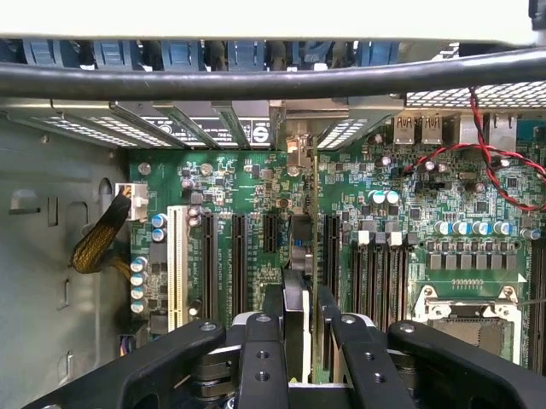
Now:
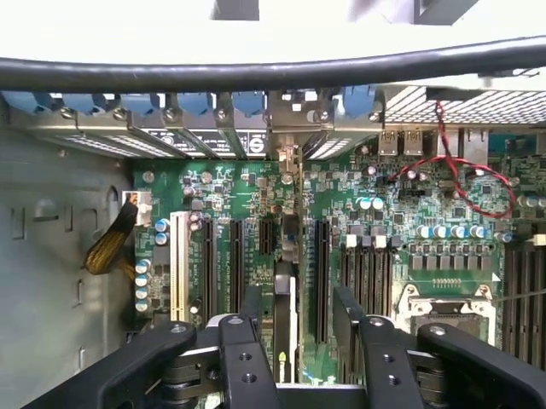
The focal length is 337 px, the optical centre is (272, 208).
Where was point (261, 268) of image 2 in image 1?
[265, 267]
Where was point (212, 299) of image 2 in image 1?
[212, 300]
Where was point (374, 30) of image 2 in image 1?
out of view
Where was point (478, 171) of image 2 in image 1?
[503, 162]
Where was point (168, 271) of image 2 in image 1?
[165, 269]
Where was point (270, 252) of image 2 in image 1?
[274, 250]
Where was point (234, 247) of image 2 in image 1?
[236, 244]
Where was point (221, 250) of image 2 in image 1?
[222, 247]
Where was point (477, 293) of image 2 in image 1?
[501, 295]
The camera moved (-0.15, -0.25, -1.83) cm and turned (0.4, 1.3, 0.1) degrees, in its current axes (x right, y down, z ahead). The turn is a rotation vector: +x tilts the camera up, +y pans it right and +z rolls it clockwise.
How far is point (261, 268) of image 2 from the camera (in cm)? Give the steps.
In image 1: (265, 267)
Lens distortion: small
Corrected for the turn = (265, 267) rotated by (-0.4, -1.3, -0.1) degrees = (257, 269)
Disparity in x = 257 − 261 = -4 px, too small to triangulate
Estimated depth ≈ 24.7 cm
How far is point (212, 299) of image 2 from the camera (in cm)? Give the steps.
In image 1: (212, 300)
Lens distortion: small
Corrected for the turn = (212, 300) rotated by (-0.4, -1.3, -0.1) degrees = (204, 303)
Disparity in x = 204 − 212 = -8 px, too small to triangulate
Estimated depth ≈ 24.0 cm
